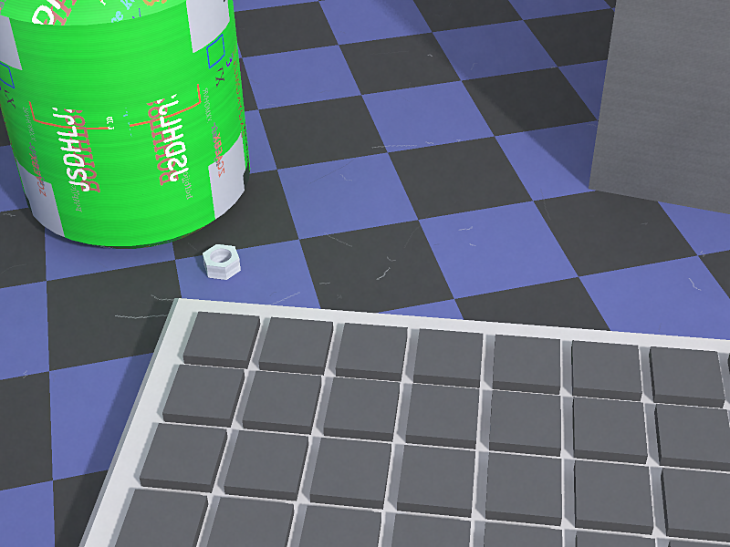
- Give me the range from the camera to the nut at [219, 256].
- 31.8 cm
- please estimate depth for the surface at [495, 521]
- 23.2 cm
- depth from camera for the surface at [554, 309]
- 30.2 cm
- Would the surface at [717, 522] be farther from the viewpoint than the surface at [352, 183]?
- no
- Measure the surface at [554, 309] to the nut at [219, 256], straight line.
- 9.8 cm
